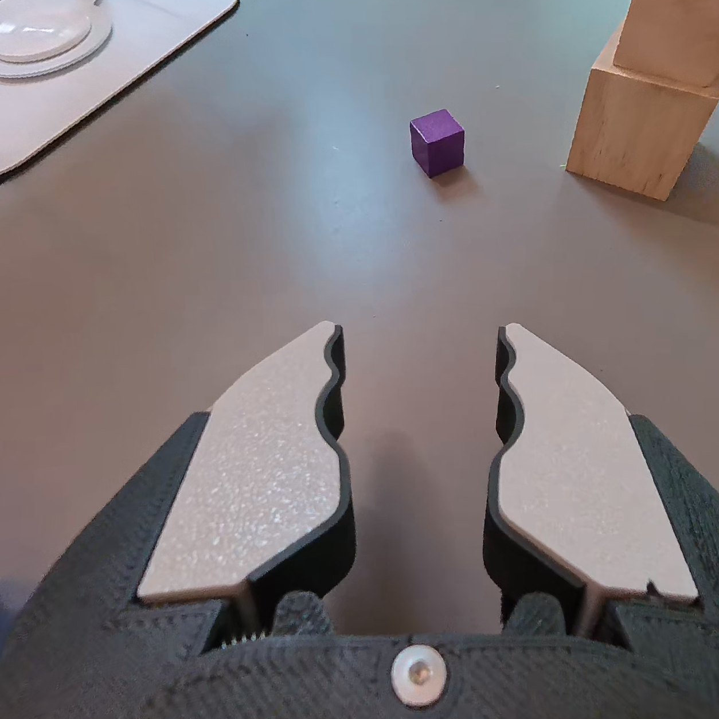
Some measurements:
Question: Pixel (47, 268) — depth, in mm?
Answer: 243 millimeters

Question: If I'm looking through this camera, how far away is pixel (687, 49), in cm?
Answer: 15.6 centimeters

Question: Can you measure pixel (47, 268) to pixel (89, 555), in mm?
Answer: 215 millimeters

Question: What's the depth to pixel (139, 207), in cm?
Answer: 25.5 centimeters

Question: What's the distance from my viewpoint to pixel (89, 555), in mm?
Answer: 72 millimeters

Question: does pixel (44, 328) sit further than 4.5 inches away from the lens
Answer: Yes

